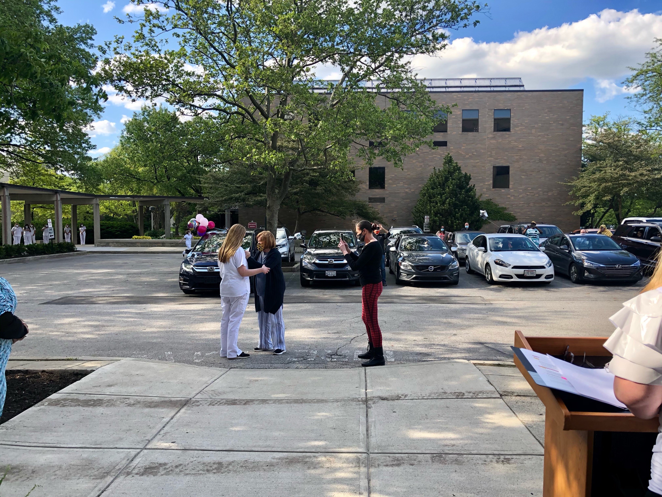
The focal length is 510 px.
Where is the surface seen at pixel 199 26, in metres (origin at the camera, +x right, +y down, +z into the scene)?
(-4.25, -7.21, 16.44)

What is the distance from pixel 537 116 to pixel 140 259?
3103cm

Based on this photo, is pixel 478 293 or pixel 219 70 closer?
pixel 478 293

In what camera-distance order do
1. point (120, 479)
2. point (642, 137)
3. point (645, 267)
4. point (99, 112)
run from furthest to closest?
point (642, 137) > point (99, 112) > point (645, 267) > point (120, 479)

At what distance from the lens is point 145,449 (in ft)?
13.2

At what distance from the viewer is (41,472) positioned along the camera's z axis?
3.64 meters

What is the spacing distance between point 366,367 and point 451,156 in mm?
33672

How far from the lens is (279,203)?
787 inches

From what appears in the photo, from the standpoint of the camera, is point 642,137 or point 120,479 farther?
point 642,137

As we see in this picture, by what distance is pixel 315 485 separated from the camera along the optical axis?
343 centimetres

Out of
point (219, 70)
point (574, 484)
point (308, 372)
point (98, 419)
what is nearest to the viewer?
point (574, 484)

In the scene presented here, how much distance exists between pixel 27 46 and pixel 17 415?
17.6 feet

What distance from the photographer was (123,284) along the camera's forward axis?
51.6 ft

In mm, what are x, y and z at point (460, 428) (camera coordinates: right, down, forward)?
(1108, 1536, 4324)

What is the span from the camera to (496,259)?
49.9 feet

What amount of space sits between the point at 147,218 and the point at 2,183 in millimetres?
34247

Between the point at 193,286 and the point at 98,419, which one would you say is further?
the point at 193,286

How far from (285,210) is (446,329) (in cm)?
3268

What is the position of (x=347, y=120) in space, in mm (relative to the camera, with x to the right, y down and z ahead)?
(573, -4328, 17156)

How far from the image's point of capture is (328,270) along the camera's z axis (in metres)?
14.7

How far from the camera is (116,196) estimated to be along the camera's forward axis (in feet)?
128

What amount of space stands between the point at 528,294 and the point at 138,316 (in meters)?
9.75

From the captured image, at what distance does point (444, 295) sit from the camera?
43.8 ft
